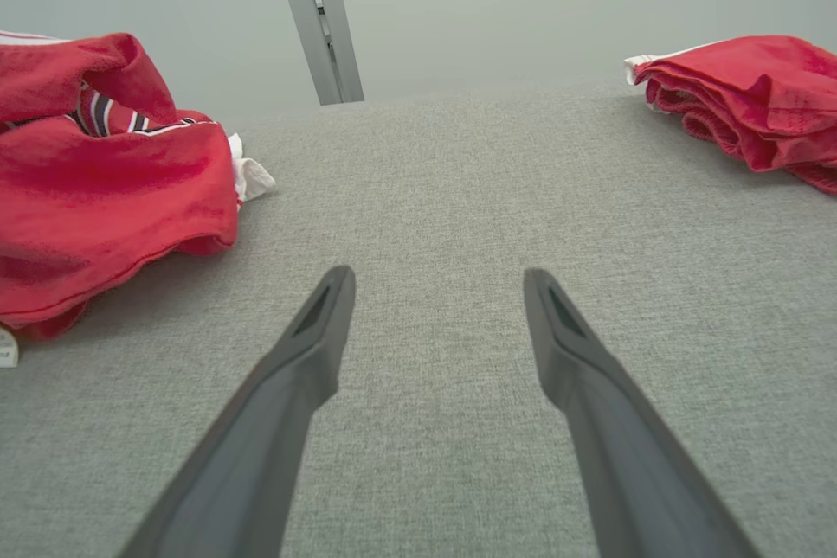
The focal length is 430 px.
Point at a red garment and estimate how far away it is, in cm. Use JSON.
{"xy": [53, 184], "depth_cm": 20.2}
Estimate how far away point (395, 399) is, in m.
0.168
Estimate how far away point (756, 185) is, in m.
0.236
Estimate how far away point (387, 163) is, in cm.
29.4
